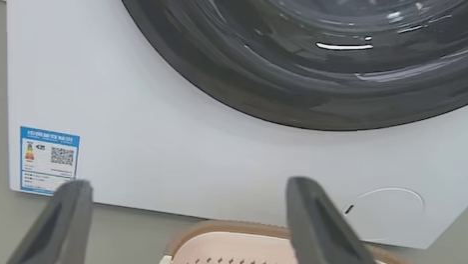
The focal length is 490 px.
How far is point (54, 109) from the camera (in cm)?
62.9
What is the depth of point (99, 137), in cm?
65.3
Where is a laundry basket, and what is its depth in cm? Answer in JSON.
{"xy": [231, 259], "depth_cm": 57.7}
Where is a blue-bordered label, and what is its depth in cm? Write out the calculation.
Pixel: (49, 147)
Opposite edges: (21, 159), (76, 165)
Apparent size = √((76 - 21)² + (165 - 159)²) = 55 px
Physical size ≈ 7.4 cm
Depth = focal length · physical size / apparent size = 490 · 7.4 / 55 = 65.9 cm
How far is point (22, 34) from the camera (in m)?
0.563
